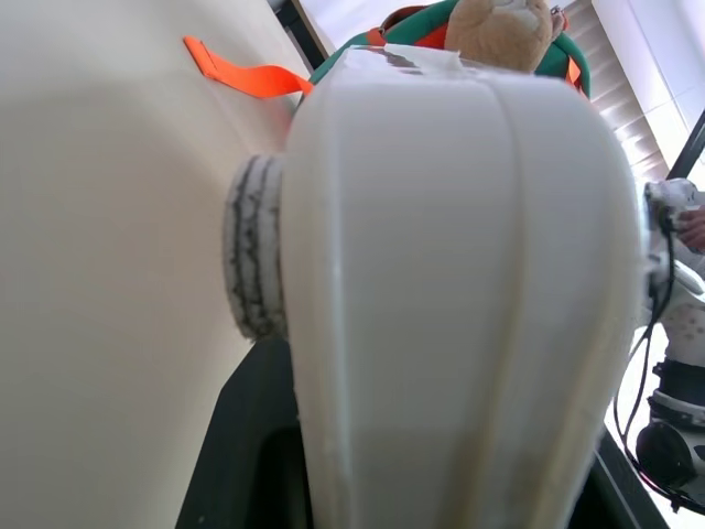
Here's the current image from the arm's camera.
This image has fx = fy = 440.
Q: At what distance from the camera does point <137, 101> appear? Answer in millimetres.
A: 166 mm
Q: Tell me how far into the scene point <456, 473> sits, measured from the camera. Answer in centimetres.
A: 6.2 cm
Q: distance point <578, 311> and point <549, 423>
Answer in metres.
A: 0.017 m
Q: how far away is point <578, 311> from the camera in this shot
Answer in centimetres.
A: 5.6 cm
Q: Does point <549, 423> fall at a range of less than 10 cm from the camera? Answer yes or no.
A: yes
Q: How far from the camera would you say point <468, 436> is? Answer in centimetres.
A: 6.1 cm
